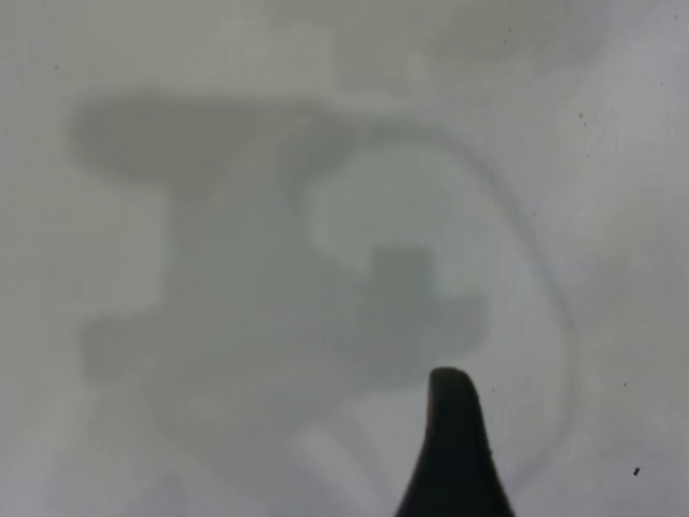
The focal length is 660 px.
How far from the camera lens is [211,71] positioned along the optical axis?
0.232 metres

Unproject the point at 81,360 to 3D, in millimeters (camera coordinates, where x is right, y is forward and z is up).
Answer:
(-97, 239, -34)

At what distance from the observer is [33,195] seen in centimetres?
22.7

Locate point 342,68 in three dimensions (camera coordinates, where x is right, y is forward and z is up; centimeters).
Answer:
(-0.3, 24.1, 7.2)

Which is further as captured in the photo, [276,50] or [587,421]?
[587,421]

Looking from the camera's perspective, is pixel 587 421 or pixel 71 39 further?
pixel 587 421

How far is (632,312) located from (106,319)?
0.700 feet

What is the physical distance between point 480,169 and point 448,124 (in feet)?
0.073

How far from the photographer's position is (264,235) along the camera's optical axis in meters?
0.246

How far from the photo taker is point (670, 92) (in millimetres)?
271

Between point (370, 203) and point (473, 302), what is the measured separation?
2.34 inches

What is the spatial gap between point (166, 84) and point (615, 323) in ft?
0.670

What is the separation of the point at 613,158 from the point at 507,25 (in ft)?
0.228

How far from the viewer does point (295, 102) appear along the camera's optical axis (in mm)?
240

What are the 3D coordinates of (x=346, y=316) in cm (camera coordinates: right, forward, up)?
(-0.2, 25.8, -2.0)

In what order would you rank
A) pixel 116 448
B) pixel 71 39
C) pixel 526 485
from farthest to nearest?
pixel 526 485
pixel 116 448
pixel 71 39

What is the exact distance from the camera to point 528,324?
0.275 metres

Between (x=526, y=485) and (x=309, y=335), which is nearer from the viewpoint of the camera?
(x=309, y=335)

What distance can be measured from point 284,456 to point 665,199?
189 mm

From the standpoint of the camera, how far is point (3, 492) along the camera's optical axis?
0.792ft

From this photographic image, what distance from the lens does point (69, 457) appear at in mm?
244

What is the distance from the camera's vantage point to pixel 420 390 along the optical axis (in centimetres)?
27.0

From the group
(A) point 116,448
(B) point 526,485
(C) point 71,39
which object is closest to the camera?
(C) point 71,39
